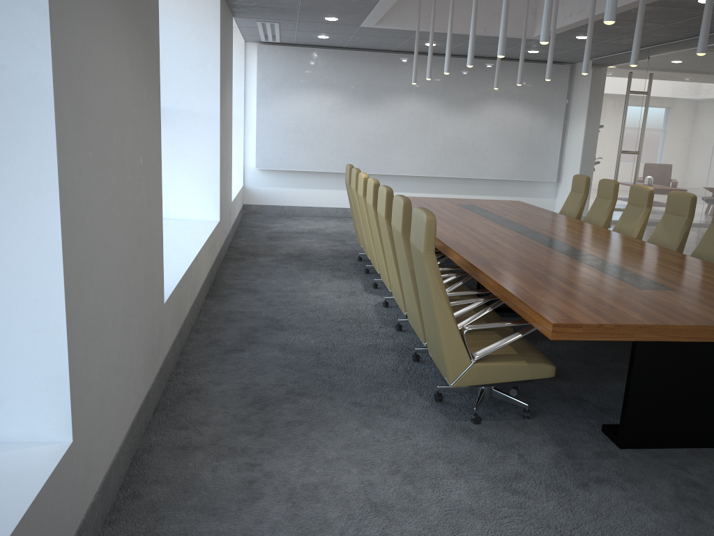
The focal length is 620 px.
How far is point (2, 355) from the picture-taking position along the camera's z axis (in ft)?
7.92

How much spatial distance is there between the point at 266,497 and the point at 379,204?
316 centimetres

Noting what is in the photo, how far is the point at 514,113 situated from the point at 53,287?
12.3 metres

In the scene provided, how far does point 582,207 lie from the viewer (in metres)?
9.06

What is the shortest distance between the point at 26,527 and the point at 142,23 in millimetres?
2737

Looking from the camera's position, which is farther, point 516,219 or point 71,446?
point 516,219

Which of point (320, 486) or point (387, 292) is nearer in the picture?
point (320, 486)

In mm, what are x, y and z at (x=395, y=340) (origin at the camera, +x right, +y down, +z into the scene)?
(361, 673, 5770)

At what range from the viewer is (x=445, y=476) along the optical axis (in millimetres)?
3527

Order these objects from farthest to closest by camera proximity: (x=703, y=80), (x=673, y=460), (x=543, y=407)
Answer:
1. (x=703, y=80)
2. (x=543, y=407)
3. (x=673, y=460)

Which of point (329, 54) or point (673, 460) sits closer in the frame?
point (673, 460)

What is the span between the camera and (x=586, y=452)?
12.7 ft

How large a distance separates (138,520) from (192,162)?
230 inches

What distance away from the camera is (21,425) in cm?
248

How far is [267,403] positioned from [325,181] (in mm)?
9461

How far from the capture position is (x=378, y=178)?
13.5 meters

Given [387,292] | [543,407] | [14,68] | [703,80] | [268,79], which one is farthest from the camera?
[268,79]

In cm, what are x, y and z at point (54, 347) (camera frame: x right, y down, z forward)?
(-119, 31, 243)

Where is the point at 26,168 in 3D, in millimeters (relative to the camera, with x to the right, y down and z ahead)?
(-1212, -365, 2271)

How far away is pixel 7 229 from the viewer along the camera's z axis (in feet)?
7.58

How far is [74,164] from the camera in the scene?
2460 mm

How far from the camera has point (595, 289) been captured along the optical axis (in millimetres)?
4327

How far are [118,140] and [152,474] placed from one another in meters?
1.80
